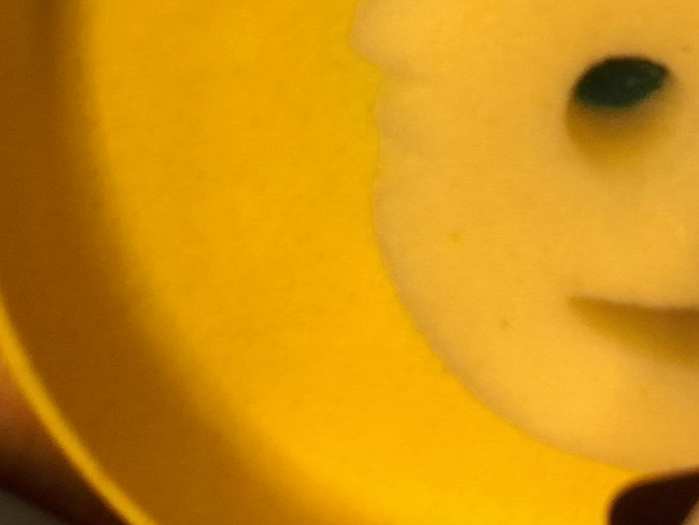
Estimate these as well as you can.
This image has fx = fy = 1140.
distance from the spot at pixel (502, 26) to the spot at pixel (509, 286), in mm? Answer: approx. 36 mm
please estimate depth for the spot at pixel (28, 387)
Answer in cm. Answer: approx. 17.5 cm
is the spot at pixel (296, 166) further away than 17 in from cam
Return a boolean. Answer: false
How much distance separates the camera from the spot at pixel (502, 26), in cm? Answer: approx. 13.3 cm
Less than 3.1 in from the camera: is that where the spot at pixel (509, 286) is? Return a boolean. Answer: false
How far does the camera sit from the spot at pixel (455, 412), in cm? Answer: approx. 21.4 cm
